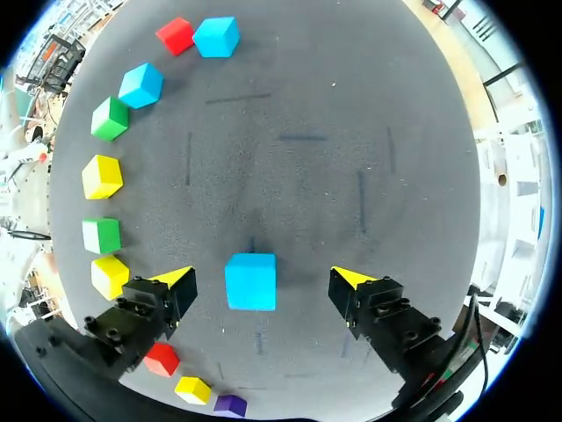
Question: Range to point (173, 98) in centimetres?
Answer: 12.8 centimeters

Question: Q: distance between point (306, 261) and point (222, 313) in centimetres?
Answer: 8.3 centimeters

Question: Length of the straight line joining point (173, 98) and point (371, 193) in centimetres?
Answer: 18.3 centimeters

